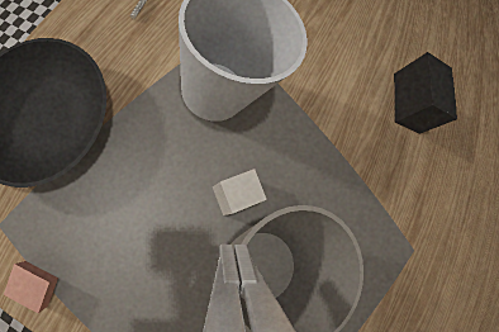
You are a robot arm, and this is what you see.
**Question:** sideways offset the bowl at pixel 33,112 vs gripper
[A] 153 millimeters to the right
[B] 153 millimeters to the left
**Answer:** [B] 153 millimeters to the left

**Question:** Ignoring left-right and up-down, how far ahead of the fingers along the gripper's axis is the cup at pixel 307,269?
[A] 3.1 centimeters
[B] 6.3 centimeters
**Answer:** [B] 6.3 centimeters

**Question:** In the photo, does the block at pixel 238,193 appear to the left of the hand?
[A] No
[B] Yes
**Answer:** [A] No

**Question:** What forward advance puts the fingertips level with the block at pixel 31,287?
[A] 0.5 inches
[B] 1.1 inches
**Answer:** [B] 1.1 inches

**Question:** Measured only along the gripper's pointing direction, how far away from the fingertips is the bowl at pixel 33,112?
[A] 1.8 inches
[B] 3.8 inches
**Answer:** [B] 3.8 inches

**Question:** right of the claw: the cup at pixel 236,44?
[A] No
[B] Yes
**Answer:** [B] Yes

